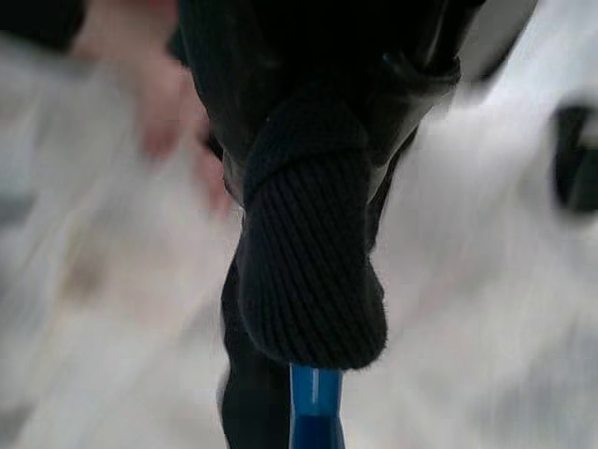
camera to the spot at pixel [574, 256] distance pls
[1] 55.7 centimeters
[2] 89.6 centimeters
1
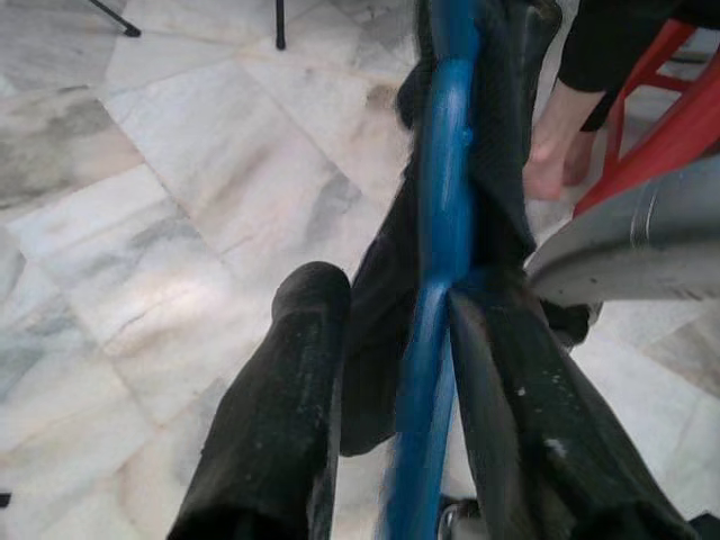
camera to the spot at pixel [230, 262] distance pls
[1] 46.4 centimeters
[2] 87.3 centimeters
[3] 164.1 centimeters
2
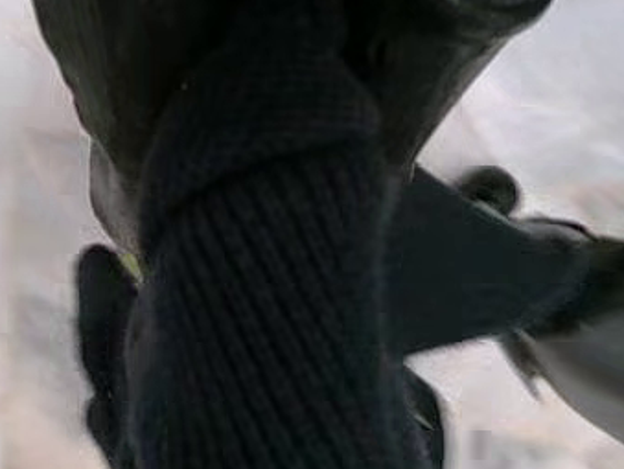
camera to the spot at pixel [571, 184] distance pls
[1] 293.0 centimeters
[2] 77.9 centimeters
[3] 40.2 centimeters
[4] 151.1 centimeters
2
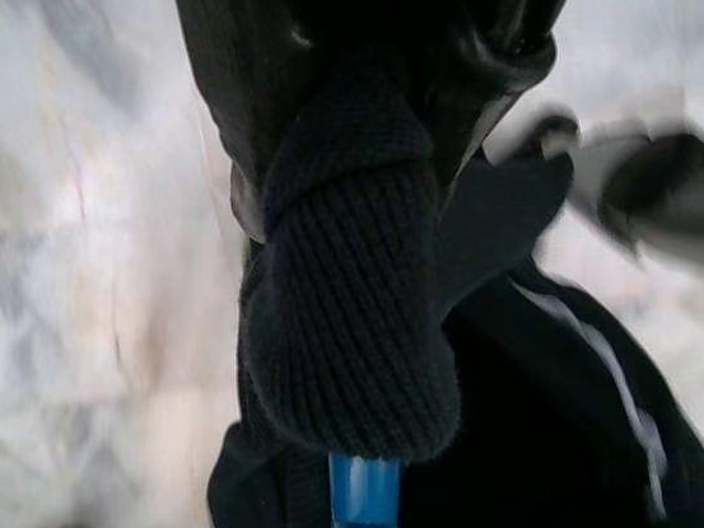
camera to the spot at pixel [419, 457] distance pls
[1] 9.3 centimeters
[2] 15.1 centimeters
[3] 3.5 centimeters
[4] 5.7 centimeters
4
